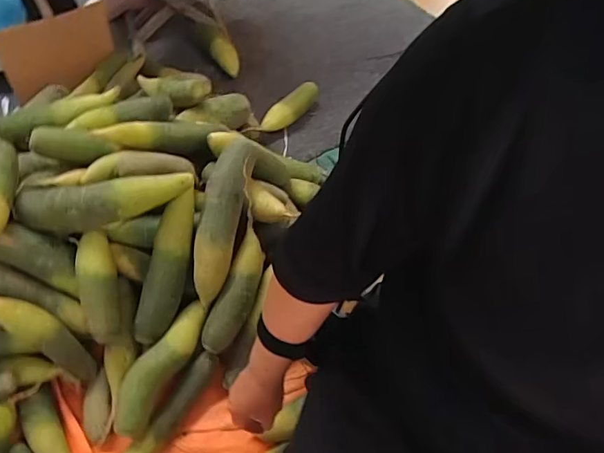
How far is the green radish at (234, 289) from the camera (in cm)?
75.1
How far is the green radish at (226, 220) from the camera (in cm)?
72.9
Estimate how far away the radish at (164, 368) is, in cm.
74.0
